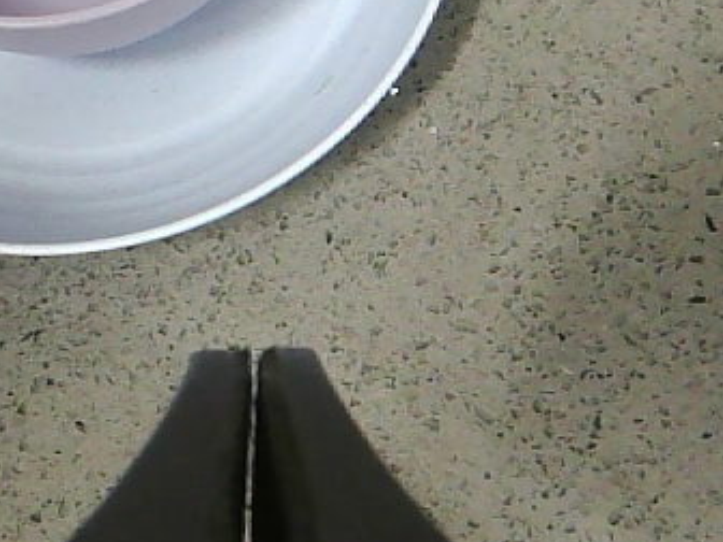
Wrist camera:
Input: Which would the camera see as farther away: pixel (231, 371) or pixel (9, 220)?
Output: pixel (9, 220)
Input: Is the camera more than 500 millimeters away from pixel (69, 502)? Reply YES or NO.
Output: NO
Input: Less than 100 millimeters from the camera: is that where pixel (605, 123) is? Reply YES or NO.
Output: NO
